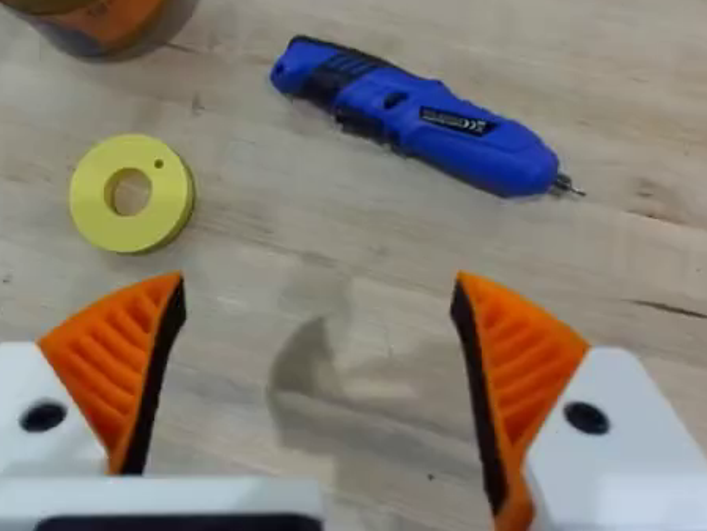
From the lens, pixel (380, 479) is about 40.2 centimetres away.
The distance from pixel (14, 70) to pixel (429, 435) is 42.8 centimetres.
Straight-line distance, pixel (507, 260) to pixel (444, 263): 4.4 centimetres.
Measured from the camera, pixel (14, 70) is 44.0 centimetres away.
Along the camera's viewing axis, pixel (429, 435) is 40.7 centimetres out.
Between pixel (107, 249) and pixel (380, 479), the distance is 25.9 centimetres.
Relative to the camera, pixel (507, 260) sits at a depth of 42.4 centimetres.
